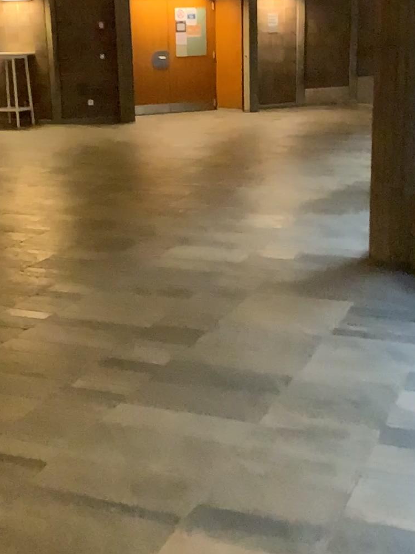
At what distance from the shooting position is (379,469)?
121 inches

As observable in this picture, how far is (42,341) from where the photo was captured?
4380 millimetres

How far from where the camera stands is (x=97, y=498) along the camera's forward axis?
292cm

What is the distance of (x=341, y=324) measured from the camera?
4.53 meters

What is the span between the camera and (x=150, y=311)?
476 centimetres

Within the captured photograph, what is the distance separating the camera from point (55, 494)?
295cm

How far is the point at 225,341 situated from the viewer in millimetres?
4327

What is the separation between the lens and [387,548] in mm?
2620

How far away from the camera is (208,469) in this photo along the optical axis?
3.10 meters
